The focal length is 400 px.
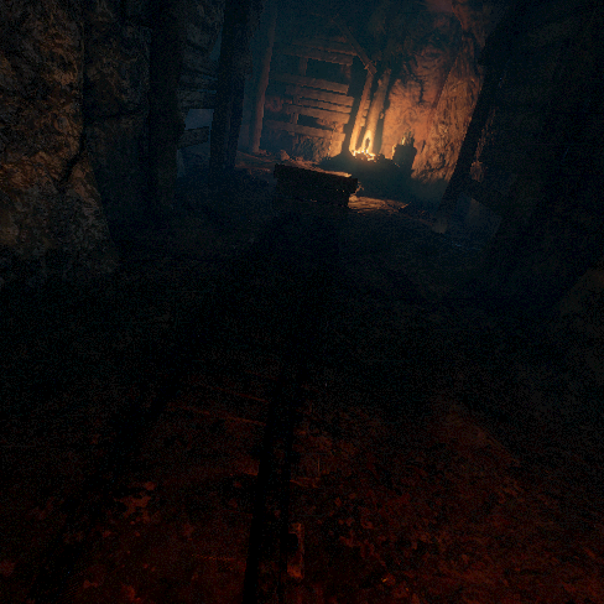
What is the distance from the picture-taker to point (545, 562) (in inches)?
72.2

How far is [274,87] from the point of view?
12048 millimetres

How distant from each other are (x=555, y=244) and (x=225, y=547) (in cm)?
440

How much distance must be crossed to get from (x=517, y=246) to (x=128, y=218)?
4.55 m

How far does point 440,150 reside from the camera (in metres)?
9.46

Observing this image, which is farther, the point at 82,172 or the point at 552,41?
the point at 552,41

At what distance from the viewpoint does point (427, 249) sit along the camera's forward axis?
6.15 metres

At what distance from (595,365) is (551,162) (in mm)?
2168

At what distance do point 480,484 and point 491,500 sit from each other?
106mm

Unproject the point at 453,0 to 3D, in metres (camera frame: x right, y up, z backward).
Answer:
(3.21, 6.45, -8.40)

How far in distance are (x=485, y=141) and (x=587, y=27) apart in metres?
3.52

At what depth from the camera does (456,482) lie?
7.44ft

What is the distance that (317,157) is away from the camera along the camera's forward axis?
40.6 feet

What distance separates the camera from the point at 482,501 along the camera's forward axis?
213 cm

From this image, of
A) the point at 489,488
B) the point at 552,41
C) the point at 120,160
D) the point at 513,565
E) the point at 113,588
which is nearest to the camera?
the point at 113,588

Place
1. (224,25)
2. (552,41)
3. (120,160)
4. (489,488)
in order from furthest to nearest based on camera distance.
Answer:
(224,25) → (552,41) → (120,160) → (489,488)

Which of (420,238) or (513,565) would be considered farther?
(420,238)

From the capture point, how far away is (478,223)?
744 cm

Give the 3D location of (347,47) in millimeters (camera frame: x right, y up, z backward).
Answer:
(1251, 7215, -10993)

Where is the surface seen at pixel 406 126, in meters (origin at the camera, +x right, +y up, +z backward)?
(3.20, 5.44, -12.23)

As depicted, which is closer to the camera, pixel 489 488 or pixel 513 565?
pixel 513 565

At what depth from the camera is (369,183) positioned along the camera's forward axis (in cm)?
1024

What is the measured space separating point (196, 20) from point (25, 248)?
197 inches
